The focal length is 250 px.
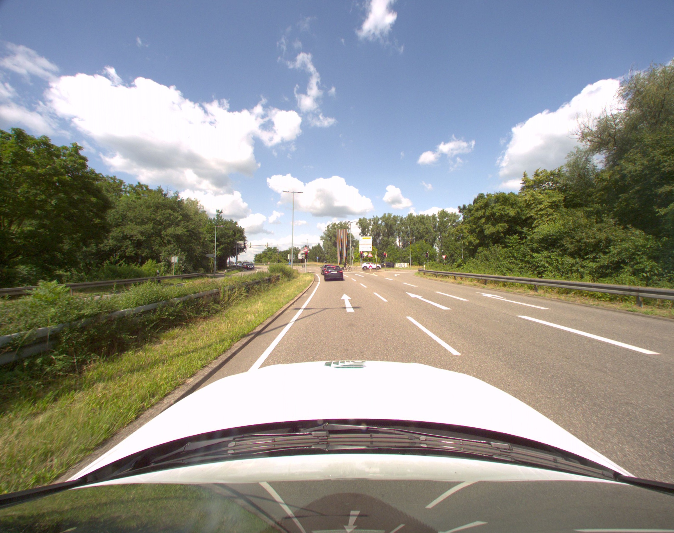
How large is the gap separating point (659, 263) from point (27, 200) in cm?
3009

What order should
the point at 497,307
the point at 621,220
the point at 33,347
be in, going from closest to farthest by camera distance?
the point at 33,347, the point at 497,307, the point at 621,220

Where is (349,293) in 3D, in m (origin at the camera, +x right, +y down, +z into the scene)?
(0.41, 1.44, 12.79)

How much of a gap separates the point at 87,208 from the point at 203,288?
15111 mm

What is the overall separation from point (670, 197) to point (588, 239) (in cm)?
325

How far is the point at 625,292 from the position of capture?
8158 millimetres

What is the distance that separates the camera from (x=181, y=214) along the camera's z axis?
31.6 meters

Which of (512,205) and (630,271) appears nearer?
(630,271)

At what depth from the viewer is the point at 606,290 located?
8783 mm

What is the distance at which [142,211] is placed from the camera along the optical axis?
2833 cm

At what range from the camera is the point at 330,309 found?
27.6ft

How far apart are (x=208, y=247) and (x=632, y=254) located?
151ft

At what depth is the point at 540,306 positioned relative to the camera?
876cm

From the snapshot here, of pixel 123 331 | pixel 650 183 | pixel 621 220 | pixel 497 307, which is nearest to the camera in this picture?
pixel 123 331

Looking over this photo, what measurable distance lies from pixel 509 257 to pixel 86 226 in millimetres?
31606

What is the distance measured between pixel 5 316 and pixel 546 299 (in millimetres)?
14613

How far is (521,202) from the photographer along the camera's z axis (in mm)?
27881

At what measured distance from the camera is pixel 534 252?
1720cm

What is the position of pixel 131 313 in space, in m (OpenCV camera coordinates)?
(-3.52, 0.81, 4.22)

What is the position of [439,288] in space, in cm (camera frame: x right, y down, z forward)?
(572, 136, 1484)

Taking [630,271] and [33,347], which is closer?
[33,347]

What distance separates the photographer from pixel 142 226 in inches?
1046
